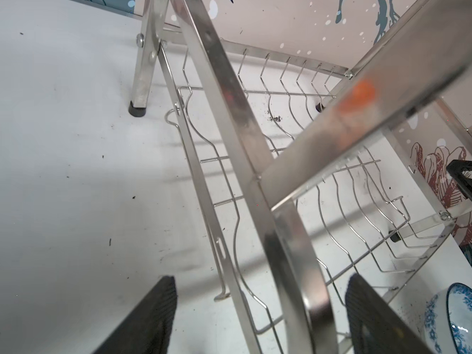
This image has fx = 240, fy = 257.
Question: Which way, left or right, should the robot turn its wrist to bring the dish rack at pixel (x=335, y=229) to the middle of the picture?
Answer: right

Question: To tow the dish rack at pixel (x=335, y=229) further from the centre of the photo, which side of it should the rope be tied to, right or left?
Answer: right

